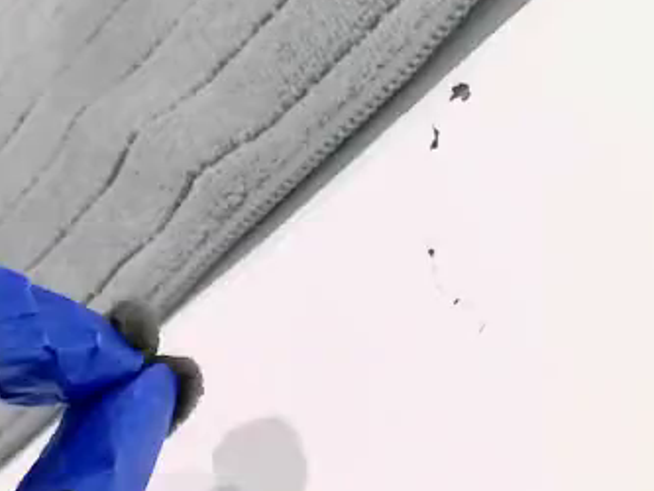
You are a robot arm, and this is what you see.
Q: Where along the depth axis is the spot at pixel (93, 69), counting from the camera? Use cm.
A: Depth: 23.2 centimetres.
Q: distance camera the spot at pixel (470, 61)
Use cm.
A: The spot at pixel (470, 61) sits about 15.6 centimetres away.
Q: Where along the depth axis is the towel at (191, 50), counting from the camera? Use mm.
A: Maybe 206 millimetres.
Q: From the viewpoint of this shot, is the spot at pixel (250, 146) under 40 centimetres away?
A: Yes
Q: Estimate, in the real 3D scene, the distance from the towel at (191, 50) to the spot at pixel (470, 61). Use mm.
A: I get 76 millimetres.
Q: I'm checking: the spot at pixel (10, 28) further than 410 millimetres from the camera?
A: No
